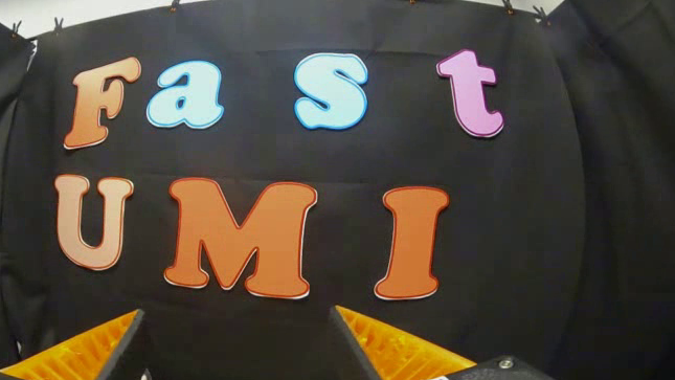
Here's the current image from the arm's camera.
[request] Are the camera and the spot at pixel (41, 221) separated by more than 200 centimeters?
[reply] nope
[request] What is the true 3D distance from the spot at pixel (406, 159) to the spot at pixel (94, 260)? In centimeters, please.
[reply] Looks like 86.8 centimeters.
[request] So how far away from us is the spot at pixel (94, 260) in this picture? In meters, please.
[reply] I'd estimate 0.753 meters.
